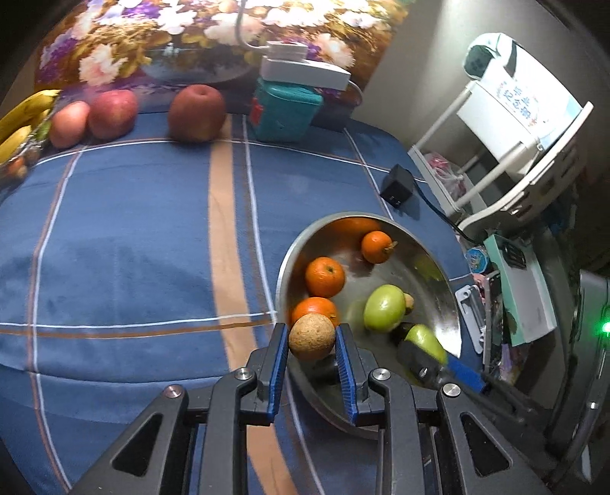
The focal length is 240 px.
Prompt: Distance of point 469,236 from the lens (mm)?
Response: 421

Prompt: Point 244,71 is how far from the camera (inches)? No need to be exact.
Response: 9

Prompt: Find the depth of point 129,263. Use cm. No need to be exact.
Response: 16

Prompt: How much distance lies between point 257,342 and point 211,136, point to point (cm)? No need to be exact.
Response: 24

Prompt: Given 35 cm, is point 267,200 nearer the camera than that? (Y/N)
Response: Y

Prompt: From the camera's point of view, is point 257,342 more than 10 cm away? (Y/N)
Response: Y

